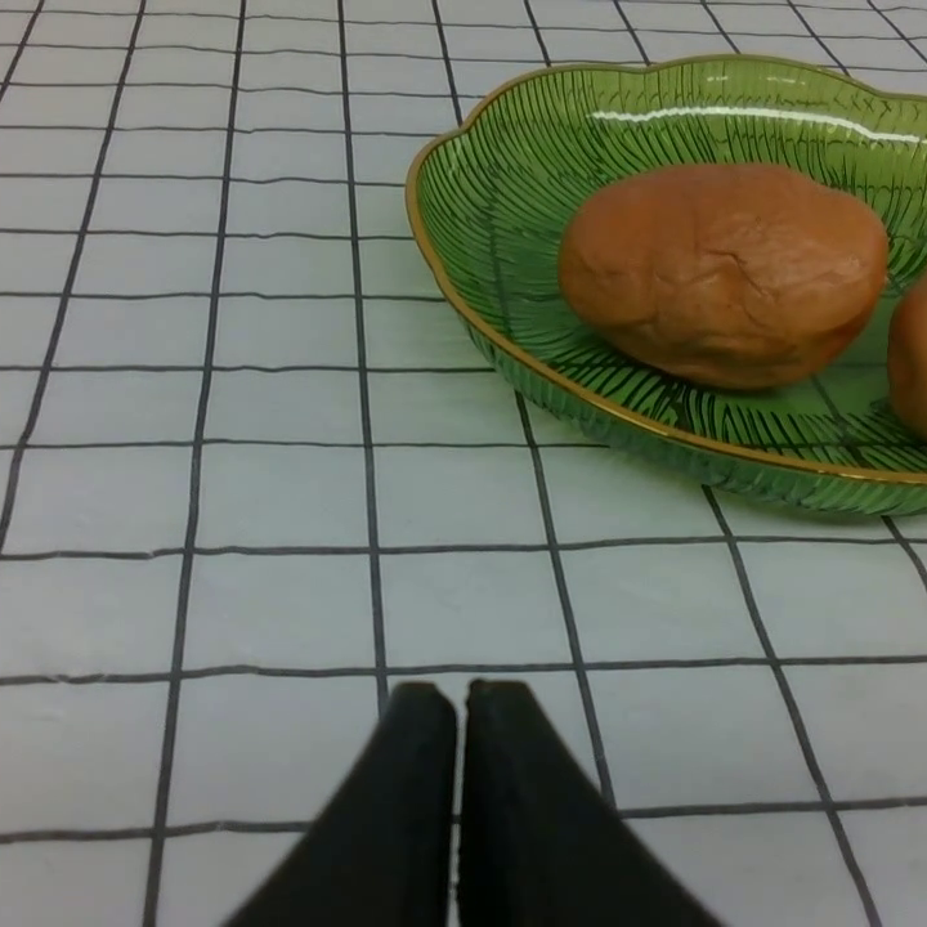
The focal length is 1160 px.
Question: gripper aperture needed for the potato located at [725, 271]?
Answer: 6.5 cm

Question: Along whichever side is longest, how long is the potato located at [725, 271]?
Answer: 9.2 cm

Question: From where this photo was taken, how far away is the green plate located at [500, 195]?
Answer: 42.3 cm

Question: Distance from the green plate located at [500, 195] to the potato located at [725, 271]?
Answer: 12.7 cm

